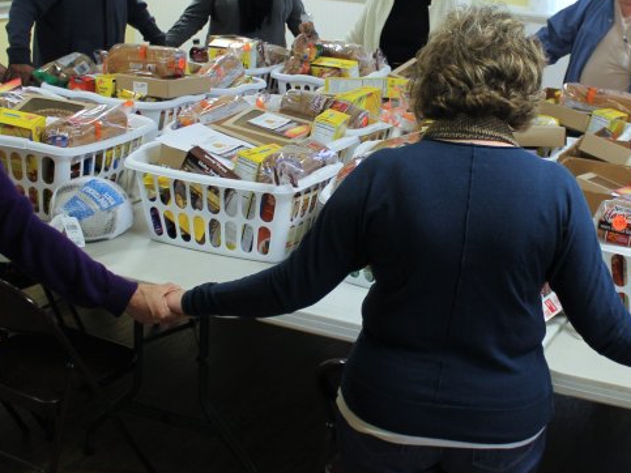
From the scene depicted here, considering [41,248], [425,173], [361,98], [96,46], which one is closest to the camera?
[425,173]

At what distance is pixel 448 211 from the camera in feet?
5.28

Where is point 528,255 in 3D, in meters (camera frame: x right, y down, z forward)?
(0.32, 0.03, 1.62)

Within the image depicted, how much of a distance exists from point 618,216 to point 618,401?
41cm

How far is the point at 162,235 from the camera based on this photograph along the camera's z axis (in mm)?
2804

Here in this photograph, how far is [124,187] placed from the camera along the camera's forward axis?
308cm

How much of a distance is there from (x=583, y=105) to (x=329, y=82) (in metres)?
0.89

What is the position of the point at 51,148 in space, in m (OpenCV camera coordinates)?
(-0.65, -0.22, 2.74)

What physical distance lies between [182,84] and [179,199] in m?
0.90

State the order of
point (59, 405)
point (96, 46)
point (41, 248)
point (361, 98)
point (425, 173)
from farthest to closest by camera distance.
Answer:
point (96, 46), point (361, 98), point (59, 405), point (41, 248), point (425, 173)

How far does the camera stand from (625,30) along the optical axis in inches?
181

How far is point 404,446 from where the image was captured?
170 centimetres

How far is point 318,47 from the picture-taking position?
4336 millimetres

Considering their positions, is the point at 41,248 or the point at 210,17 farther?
the point at 210,17

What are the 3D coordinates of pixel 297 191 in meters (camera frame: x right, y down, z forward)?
(-0.04, -0.11, 2.57)

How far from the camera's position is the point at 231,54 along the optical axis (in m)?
4.02

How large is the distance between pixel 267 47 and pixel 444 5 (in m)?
1.15

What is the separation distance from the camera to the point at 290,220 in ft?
8.65

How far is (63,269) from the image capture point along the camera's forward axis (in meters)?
1.99

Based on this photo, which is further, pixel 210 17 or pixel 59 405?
pixel 210 17

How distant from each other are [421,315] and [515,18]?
1.64 feet

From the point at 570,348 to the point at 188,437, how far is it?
4.85ft
